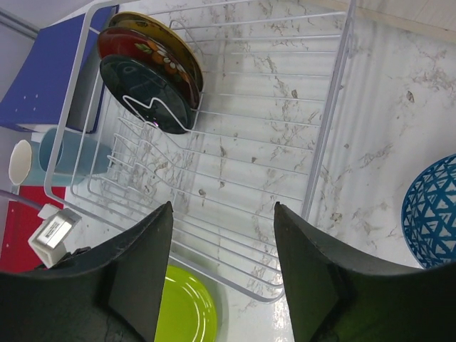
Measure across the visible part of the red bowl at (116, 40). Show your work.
Actual span ~ 13.9 cm
Edge pixels: (99, 33), (196, 86)
Span in the image = sqrt((196 - 99)**2 + (86 - 33)**2) = 111 px
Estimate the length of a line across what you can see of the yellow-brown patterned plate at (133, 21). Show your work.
Actual span ~ 12.3 cm
Edge pixels: (119, 13), (202, 72)
Span in the image = sqrt((202 - 119)**2 + (72 - 13)**2) = 102 px
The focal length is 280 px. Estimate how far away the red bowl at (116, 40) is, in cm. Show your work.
Distance from the camera = focal length * actual span / span in the image = 280 * 13.9 / 111 = 35.1 cm
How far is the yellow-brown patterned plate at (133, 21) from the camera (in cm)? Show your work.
Distance from the camera = focal length * actual span / span in the image = 280 * 12.3 / 102 = 33.8 cm
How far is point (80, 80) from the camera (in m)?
0.537
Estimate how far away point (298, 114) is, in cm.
35.7
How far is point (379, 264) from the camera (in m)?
0.071
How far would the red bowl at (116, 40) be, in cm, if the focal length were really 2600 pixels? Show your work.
Distance from the camera = focal length * actual span / span in the image = 2600 * 13.9 / 111 = 325.6 cm
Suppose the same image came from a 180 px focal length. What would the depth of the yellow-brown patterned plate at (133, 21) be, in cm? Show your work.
Distance from the camera = focal length * actual span / span in the image = 180 * 12.3 / 102 = 21.7 cm
